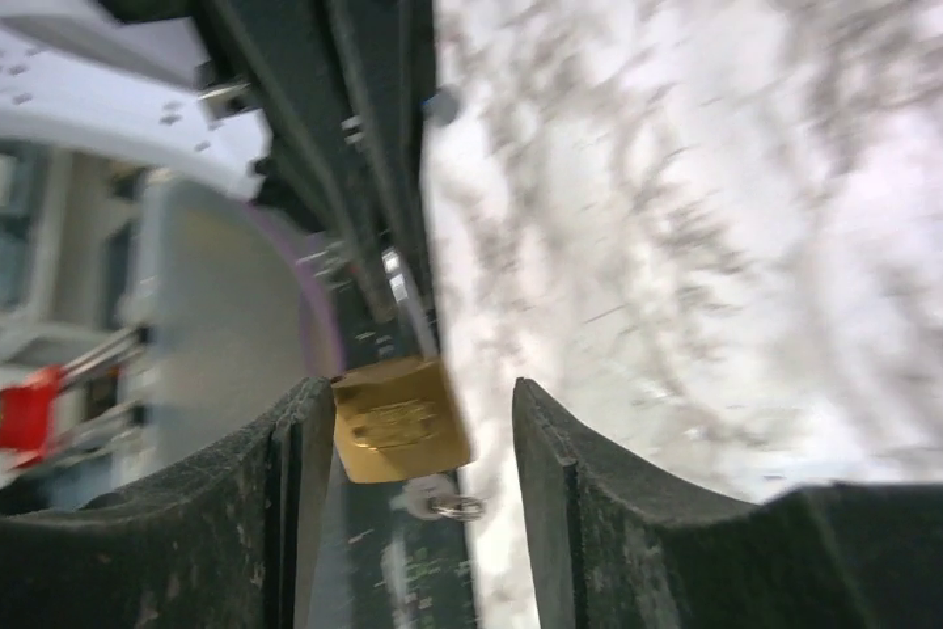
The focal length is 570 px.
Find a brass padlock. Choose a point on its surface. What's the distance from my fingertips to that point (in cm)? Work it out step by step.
Where the fingertips would meet: at (421, 390), depth ≈ 14.9 cm
Brass padlock: at (402, 439), depth ≈ 15.3 cm
Ahead = object depth - fingertip depth = 15.3 - 14.9 = 0.4 cm
Right of the fingertips ≈ -0.5 cm
Down from the fingertips ≈ 1.4 cm
Straight-line distance = √(ahead² + right² + down²) = √(0.4² + (-0.5)² + 1.4²) = 1.5 cm
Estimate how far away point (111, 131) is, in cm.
38.5
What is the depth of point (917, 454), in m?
0.274
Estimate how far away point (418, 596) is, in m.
0.438
